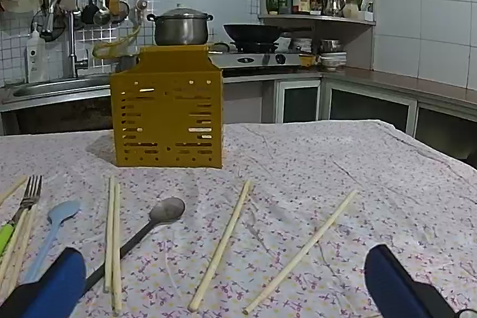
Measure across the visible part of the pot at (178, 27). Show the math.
Actual span ≈ 23.3 cm
Opposite edges: (154, 27), (207, 25)
Span in the image = √((207 - 154)² + (27 - 25)²) = 53 px
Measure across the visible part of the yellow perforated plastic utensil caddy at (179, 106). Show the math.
Actual span ≈ 14.9 cm
Opposite edges: (112, 106), (222, 106)
Span in the image = 222 - 112 = 110 px
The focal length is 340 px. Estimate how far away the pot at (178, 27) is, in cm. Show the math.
Distance from the camera = focal length · actual span / span in the image = 340 · 23.3 / 53 = 149.5 cm
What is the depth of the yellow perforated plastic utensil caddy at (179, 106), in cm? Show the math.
Distance from the camera = focal length · actual span / span in the image = 340 · 14.9 / 110 = 46.1 cm
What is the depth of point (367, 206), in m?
0.34
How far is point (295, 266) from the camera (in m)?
0.26
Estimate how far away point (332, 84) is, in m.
1.61
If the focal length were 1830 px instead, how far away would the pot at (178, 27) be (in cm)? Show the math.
Distance from the camera = focal length · actual span / span in the image = 1830 · 23.3 / 53 = 804.5 cm
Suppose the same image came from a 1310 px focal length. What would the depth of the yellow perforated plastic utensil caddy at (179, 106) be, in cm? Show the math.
Distance from the camera = focal length · actual span / span in the image = 1310 · 14.9 / 110 = 177.4 cm
